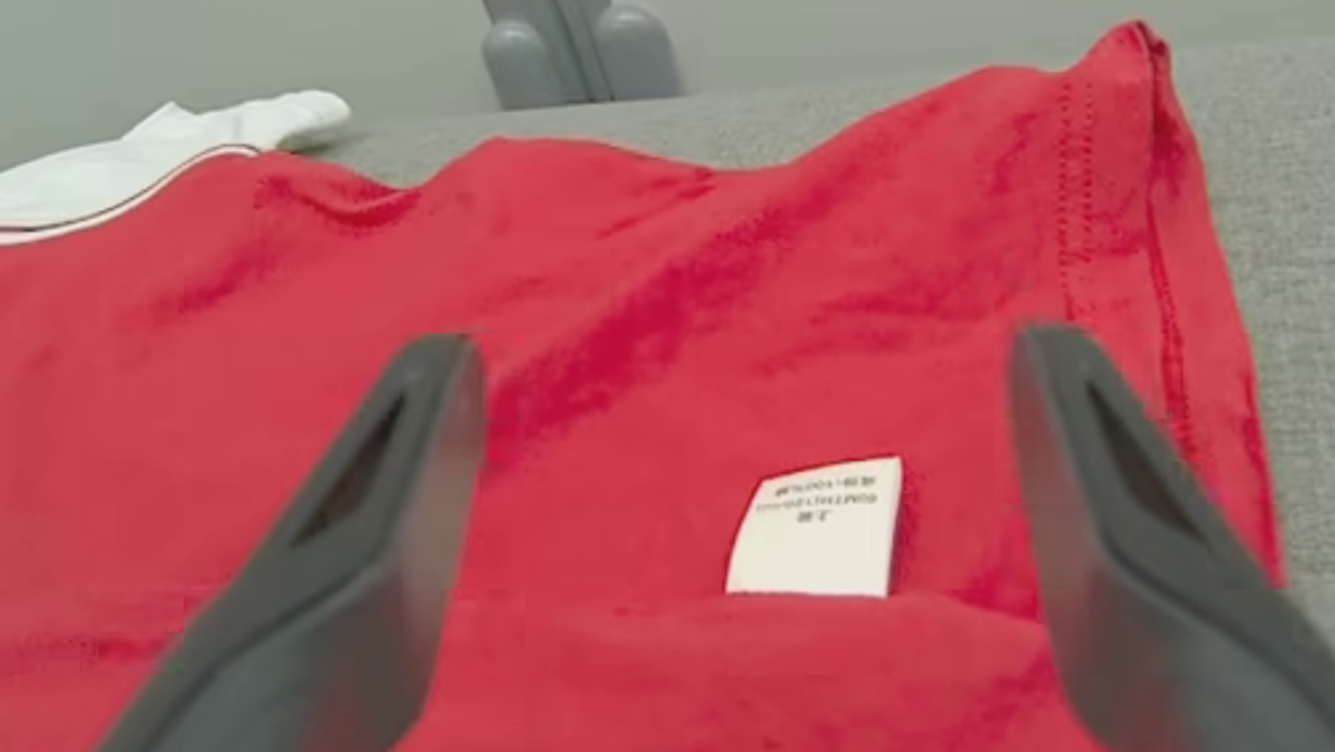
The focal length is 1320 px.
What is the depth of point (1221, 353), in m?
0.243
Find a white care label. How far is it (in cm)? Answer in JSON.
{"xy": [819, 518], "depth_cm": 22.7}
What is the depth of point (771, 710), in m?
0.197
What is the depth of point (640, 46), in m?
0.737
